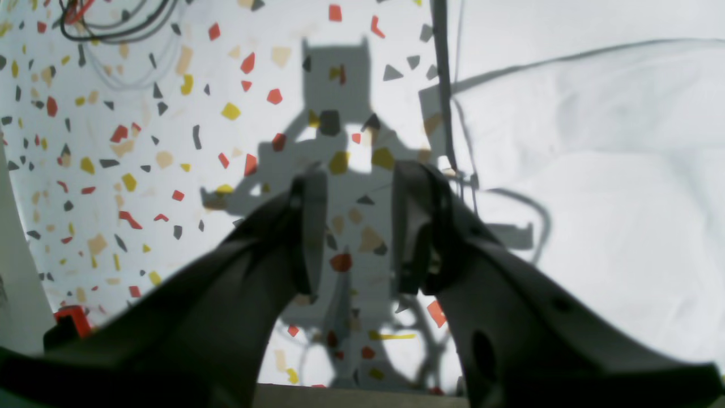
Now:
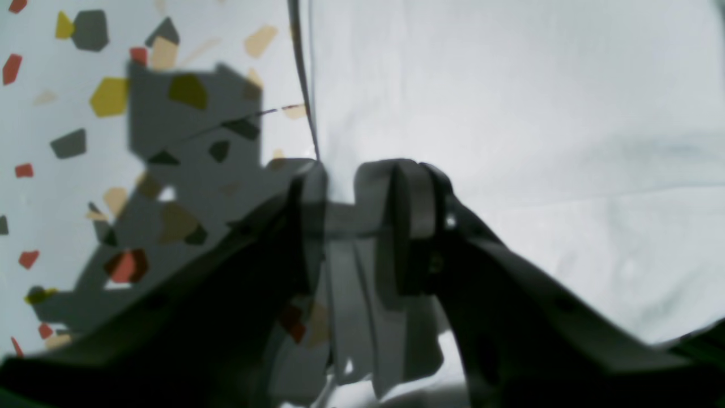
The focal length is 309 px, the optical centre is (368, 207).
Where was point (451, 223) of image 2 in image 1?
on the gripper
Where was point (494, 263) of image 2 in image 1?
on the gripper
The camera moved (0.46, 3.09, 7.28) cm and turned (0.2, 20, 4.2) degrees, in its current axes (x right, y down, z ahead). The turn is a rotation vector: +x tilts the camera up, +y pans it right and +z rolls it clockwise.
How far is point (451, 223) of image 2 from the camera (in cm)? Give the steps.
Same point in image 1: it moves with the camera, so can't triangulate
Depth by eye ≈ 8.6 cm
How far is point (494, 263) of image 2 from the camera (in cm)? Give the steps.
Same point in image 1: it moves with the camera, so can't triangulate
Depth by eye ≈ 7.2 cm
